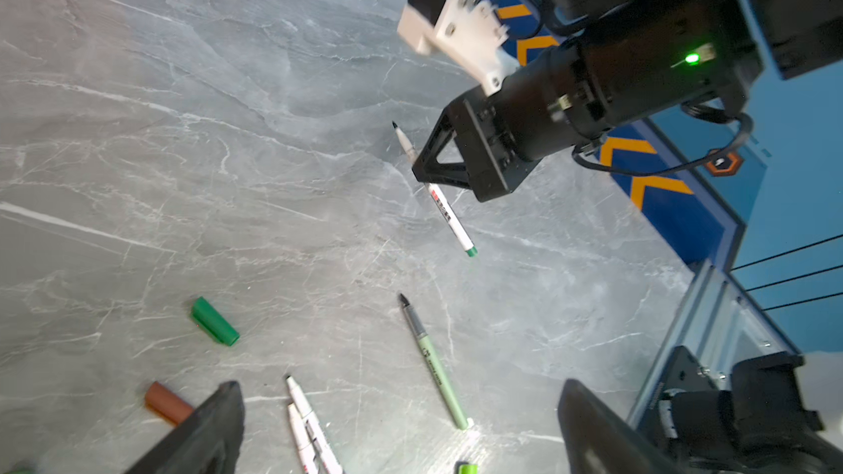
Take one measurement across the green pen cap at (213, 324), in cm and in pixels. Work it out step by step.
True size ≈ 4.2 cm
Edges: (193, 304), (233, 344)
Size in the image = sqrt((233 - 193)^2 + (344 - 304)^2) = 57 px
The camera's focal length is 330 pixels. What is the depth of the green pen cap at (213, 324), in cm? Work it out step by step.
Distance from the camera = focal length * true size / size in the image = 330 * 4.2 / 57 = 24.3 cm
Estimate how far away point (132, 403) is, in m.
0.228
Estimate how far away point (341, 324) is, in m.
0.302
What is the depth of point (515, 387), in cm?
33.7
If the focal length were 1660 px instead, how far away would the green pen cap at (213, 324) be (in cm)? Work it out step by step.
Distance from the camera = focal length * true size / size in the image = 1660 * 4.2 / 57 = 122.3 cm
